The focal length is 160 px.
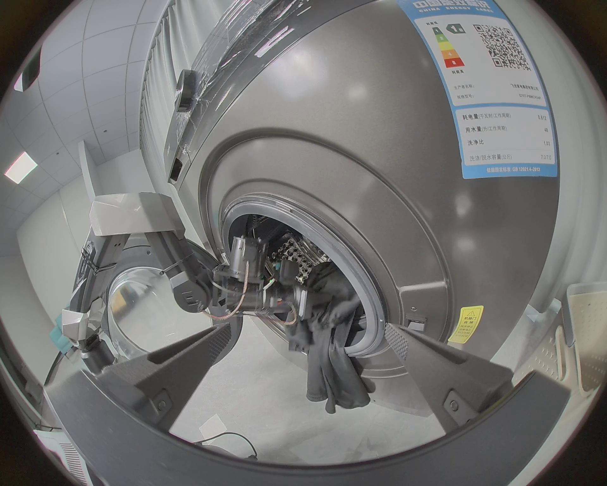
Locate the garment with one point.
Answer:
(329, 373)

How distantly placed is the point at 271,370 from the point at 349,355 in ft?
1.681

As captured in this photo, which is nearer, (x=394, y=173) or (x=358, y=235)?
(x=394, y=173)

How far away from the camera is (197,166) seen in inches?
8.41

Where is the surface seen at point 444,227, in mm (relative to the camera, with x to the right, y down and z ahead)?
(86, -9, 80)

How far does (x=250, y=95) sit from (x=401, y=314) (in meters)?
0.243

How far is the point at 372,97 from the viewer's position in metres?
0.067

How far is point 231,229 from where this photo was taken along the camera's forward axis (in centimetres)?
26.7

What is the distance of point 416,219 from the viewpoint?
0.302 feet

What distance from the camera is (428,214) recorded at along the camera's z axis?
84mm

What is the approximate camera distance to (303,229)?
0.158 metres

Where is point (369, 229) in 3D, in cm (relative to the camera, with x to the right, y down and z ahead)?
(5.1, -0.9, 12.1)

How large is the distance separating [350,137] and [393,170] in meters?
0.033

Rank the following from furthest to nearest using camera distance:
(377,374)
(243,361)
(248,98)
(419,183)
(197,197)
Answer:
1. (243,361)
2. (197,197)
3. (377,374)
4. (248,98)
5. (419,183)

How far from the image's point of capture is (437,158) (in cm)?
6.5

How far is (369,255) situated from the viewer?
135 millimetres

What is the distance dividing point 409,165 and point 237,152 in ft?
0.529

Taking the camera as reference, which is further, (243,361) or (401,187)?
(243,361)
